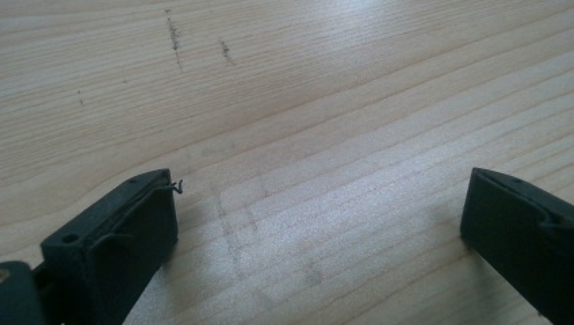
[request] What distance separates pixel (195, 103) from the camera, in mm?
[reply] Looks like 121 mm.
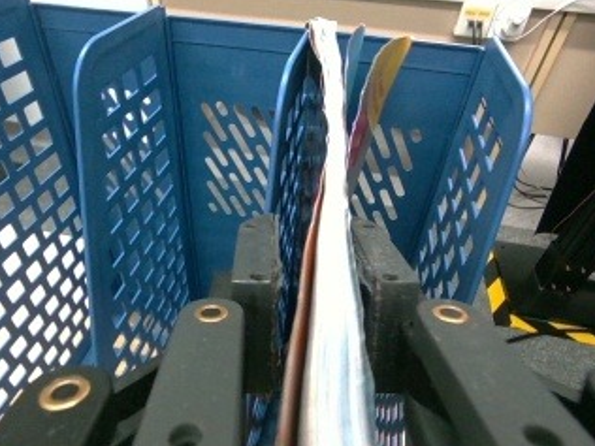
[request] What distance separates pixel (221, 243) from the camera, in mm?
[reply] Looks like 316 mm.
